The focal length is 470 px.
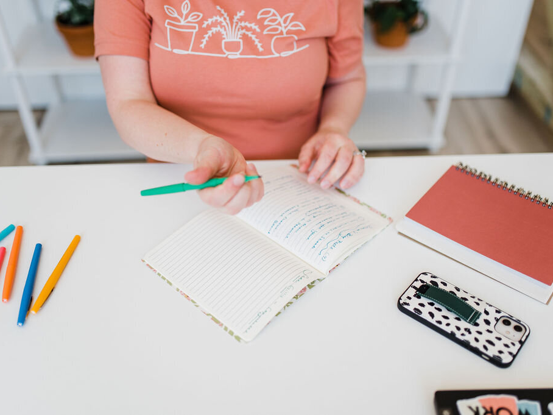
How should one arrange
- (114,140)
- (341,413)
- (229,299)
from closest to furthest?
(341,413), (229,299), (114,140)

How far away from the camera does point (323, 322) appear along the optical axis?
2.01 feet

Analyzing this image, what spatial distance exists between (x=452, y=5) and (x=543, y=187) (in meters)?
1.42

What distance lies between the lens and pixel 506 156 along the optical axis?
890 mm

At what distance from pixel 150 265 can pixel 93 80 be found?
1.64 metres

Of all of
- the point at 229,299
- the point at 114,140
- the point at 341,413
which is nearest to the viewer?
the point at 341,413

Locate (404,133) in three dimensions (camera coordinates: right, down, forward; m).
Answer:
(0.53, -0.31, 1.94)

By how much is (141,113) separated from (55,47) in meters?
1.10

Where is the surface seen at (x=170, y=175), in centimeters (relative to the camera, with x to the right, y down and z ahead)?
(-19, -6, 84)

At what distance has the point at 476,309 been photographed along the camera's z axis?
61 centimetres

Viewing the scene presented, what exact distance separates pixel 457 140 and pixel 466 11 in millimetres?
623

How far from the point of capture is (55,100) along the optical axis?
208 centimetres

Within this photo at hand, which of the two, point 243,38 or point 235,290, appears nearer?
point 235,290

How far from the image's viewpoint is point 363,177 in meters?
0.85

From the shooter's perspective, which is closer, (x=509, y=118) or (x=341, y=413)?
(x=341, y=413)

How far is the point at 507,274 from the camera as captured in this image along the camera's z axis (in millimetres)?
665

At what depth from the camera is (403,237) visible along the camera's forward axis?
0.73 meters

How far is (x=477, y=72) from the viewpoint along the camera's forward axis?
7.28 feet

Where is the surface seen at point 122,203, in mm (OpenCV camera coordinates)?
(-254, -7, 788)

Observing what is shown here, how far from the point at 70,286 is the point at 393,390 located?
44 centimetres

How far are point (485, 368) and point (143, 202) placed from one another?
1.84 ft

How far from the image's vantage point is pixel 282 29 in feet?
2.89

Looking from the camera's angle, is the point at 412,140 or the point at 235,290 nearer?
the point at 235,290
